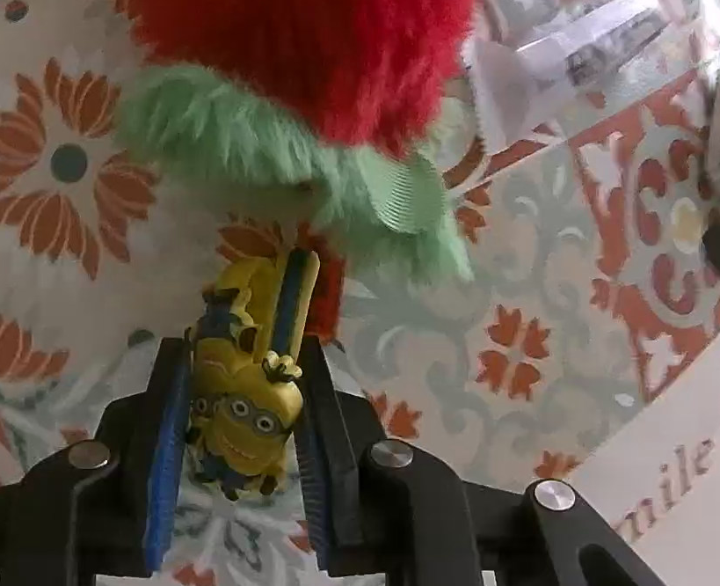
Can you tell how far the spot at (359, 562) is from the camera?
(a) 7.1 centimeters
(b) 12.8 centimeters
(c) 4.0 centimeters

a

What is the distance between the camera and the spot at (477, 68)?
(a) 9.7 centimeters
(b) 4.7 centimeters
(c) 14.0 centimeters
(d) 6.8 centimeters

c

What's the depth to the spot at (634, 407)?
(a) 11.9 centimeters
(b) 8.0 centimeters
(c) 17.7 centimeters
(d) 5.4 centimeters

c

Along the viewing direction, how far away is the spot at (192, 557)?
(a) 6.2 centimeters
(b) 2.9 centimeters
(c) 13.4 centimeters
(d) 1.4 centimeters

c

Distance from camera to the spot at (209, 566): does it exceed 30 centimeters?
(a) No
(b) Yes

a

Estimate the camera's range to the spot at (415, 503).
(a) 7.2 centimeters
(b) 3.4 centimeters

a

